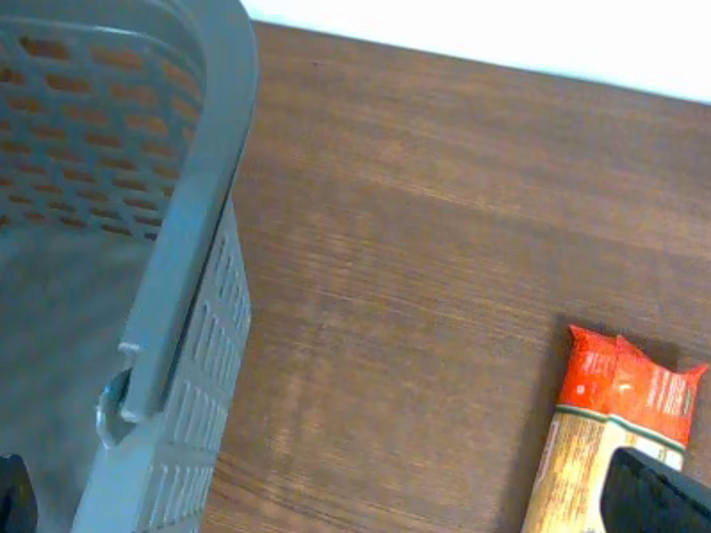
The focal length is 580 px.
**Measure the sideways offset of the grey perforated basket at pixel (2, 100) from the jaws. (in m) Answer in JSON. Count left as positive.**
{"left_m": 0.177}

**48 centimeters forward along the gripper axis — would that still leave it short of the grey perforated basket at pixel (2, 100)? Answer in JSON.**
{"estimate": false}

